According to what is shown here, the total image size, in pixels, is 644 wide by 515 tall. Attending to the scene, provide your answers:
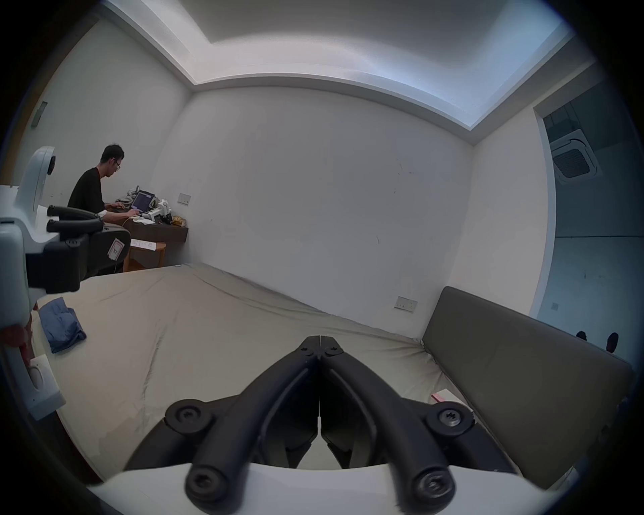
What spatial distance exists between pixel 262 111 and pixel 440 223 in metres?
1.852

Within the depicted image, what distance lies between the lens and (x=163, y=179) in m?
1.495

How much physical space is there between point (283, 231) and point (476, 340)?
1.470 meters

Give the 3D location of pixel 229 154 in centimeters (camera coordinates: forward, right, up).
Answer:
(142.4, -84.1, 93.6)

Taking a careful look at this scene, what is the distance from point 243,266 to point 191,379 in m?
1.122

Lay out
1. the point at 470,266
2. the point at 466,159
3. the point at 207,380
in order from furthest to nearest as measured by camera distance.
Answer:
the point at 466,159 > the point at 470,266 > the point at 207,380

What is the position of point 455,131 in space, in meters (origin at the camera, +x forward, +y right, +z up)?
(1.197, 1.217, 1.150)

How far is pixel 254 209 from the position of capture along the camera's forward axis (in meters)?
1.432

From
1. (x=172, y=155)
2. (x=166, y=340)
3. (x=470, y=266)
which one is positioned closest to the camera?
(x=166, y=340)

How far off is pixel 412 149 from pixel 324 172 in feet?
2.537

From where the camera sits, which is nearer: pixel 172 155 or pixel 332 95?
pixel 332 95

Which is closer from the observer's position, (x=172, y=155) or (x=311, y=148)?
(x=311, y=148)

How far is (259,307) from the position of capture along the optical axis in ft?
3.632

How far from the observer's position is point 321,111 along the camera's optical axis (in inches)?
52.56

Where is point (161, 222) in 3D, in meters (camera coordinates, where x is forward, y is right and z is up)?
(1.232, -1.381, 0.307)

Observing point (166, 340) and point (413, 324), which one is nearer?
point (166, 340)

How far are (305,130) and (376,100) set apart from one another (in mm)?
701

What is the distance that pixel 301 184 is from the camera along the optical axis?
138.9cm

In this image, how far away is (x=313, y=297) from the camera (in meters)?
1.426

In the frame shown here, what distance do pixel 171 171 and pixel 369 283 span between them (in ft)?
7.426

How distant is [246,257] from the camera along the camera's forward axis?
1.459 meters

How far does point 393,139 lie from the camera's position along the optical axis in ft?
4.275

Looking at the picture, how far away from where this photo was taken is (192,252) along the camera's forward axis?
1509mm
